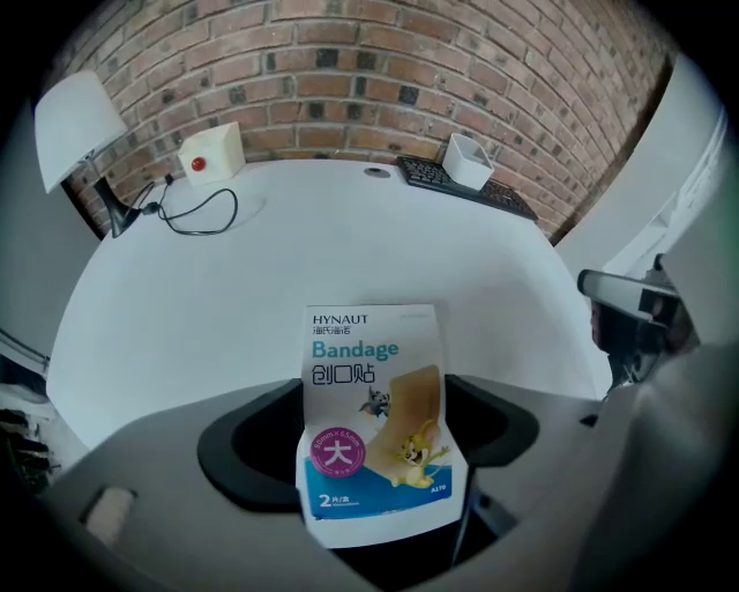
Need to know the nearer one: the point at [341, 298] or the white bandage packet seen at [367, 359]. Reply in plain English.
The white bandage packet seen at [367, 359] is in front.

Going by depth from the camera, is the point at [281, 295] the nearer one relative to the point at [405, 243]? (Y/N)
Y

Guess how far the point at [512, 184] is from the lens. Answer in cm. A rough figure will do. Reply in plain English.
About 45 centimetres.

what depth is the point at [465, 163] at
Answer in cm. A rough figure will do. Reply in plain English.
It's roughly 30 centimetres from the lens.

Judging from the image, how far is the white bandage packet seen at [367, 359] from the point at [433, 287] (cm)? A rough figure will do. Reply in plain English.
Just about 13 centimetres.

